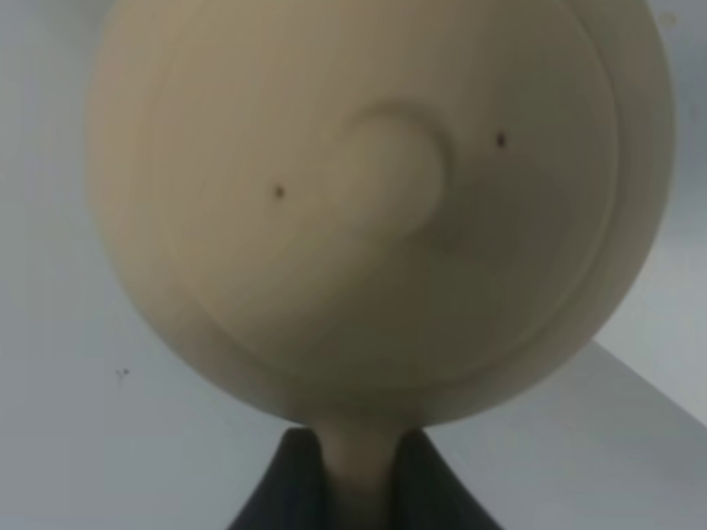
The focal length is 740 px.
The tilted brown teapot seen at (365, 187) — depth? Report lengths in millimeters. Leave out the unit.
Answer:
94
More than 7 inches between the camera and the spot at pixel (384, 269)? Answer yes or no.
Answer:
no
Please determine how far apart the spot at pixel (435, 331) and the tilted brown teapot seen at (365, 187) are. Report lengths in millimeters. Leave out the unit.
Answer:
23
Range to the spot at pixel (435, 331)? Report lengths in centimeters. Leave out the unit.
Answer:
10.3
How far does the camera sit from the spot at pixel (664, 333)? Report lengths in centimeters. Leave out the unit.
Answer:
26.0
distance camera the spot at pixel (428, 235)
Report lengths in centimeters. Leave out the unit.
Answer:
9.7
